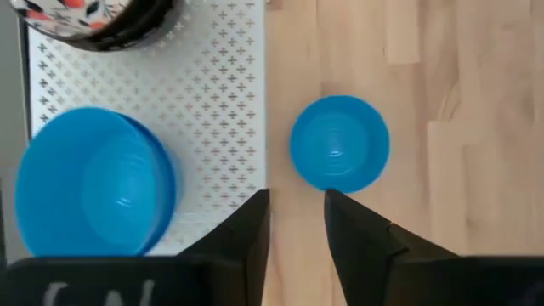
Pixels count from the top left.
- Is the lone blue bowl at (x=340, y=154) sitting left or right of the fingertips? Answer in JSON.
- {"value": "right"}
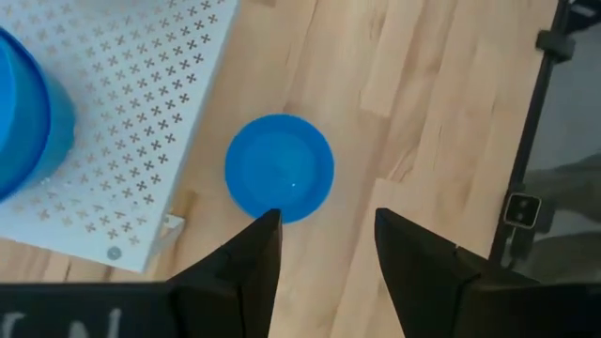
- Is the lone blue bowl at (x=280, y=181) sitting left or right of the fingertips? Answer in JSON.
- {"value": "left"}
